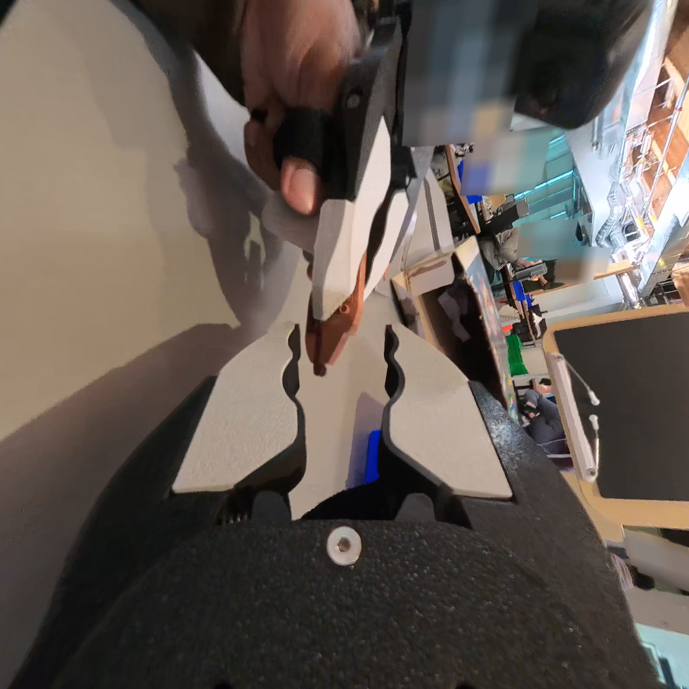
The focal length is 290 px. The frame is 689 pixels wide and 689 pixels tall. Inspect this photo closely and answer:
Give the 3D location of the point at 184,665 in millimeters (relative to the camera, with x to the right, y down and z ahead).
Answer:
(-21, 42, 38)

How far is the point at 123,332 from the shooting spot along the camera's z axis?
0.127m

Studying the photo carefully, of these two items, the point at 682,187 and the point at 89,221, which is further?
the point at 682,187

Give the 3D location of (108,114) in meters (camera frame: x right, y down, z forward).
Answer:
(-0.116, -0.113, 0.142)

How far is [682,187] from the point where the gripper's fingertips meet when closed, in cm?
518.7

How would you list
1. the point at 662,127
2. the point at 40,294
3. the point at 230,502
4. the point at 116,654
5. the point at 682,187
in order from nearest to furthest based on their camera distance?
the point at 116,654 < the point at 230,502 < the point at 40,294 < the point at 682,187 < the point at 662,127

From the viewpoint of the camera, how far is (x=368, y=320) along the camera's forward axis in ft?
1.023

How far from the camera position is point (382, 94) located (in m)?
0.120

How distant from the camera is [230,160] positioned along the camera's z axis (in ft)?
0.662

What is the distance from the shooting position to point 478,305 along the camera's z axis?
1.358ft

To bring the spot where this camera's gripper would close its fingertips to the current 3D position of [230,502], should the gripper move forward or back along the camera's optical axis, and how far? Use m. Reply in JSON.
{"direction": "back", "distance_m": 0.083}

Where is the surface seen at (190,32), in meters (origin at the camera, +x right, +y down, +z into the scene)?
(-0.090, -0.182, 0.169)

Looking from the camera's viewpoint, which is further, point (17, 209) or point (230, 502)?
point (17, 209)

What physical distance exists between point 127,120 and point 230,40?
75 mm

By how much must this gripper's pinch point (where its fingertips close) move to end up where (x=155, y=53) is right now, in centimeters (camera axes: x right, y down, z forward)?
(-11.2, -16.5, 2.8)

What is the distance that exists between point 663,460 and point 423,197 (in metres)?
0.629

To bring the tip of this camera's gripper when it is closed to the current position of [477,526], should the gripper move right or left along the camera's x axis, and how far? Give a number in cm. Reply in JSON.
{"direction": "right", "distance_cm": 2.6}

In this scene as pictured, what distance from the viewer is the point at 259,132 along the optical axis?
0.570 feet

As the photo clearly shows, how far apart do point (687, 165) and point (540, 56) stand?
194.34 inches

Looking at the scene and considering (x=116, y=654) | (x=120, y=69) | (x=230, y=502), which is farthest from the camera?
(x=120, y=69)

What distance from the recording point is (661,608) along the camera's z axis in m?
4.216

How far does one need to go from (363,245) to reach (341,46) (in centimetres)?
8.8

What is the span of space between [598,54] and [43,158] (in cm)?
22.2

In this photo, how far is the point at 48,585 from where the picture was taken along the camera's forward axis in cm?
9.4

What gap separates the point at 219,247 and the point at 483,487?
0.598 feet

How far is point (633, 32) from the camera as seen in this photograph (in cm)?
10.5
